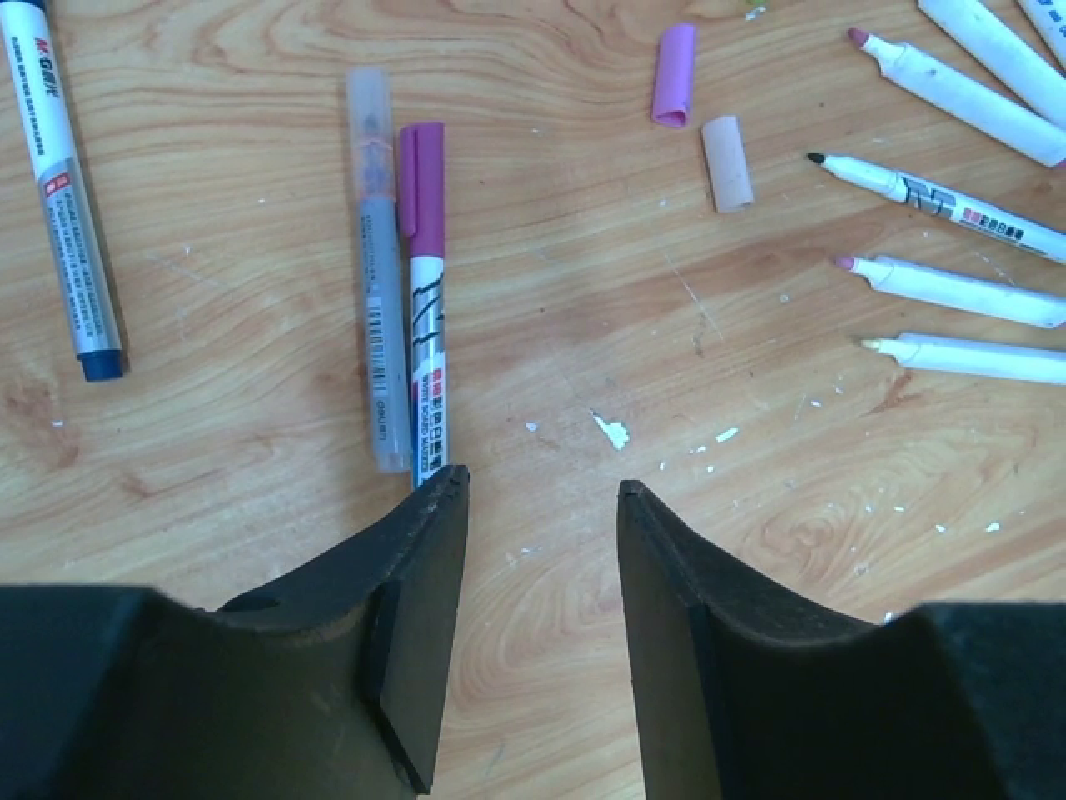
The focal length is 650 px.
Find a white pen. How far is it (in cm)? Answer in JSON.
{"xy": [908, 67], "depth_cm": 23.8}
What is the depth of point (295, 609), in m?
0.07
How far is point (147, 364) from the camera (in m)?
0.18
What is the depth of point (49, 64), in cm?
17.1
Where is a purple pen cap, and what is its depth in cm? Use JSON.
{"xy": [420, 140], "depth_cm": 19.2}
